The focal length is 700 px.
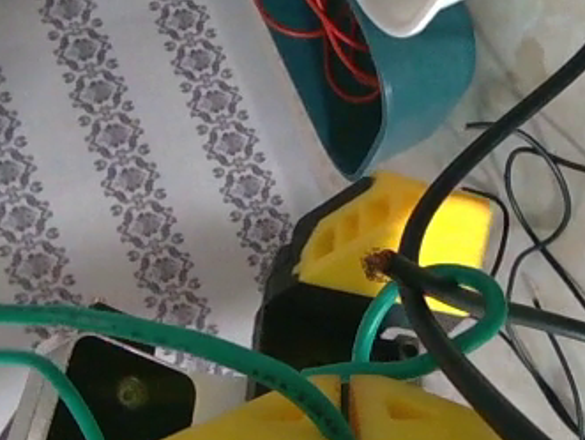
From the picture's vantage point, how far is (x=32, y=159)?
33.83 inches

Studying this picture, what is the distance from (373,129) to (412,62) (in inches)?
5.54

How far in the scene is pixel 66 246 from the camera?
33.65 inches

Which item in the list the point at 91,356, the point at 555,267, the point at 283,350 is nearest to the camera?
the point at 91,356

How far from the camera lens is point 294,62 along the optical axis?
0.493 meters

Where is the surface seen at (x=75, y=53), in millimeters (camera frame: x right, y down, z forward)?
(-276, -212, 882)

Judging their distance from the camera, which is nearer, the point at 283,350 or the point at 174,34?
the point at 283,350

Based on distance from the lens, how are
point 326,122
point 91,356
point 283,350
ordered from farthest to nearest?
point 326,122, point 283,350, point 91,356

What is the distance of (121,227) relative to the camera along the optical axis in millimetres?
867

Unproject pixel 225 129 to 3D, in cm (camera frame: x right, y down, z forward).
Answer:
(-8.6, -11.8, 90.1)

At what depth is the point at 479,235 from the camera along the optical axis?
0.194 meters

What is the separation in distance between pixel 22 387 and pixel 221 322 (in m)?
0.235

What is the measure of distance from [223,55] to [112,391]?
30.08 inches

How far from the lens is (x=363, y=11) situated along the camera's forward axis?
321 mm

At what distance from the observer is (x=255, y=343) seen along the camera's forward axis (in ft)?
0.766

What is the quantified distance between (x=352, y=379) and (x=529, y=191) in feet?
1.018

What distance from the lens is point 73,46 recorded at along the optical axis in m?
0.883

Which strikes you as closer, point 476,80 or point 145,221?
point 476,80

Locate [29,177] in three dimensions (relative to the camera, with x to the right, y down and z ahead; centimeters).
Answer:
(-31.7, -5.3, 85.6)

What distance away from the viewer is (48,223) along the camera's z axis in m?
0.854

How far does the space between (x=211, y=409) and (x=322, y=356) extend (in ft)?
0.125

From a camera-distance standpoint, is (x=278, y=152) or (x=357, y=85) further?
(x=278, y=152)

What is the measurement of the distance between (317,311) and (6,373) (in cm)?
69.7
